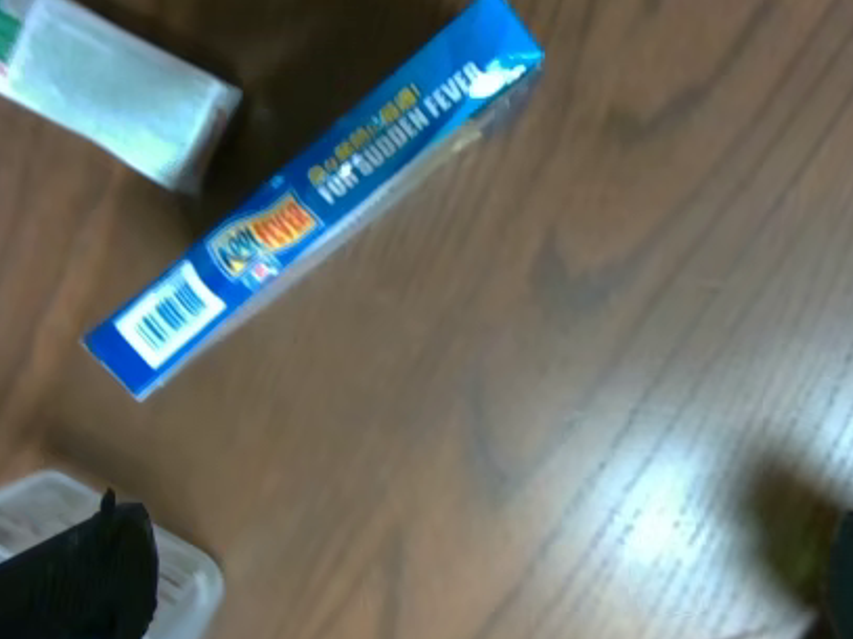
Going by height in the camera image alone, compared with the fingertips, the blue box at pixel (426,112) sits higher.
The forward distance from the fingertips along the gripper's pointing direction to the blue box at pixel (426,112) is 129 millimeters.
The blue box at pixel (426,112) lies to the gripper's left.
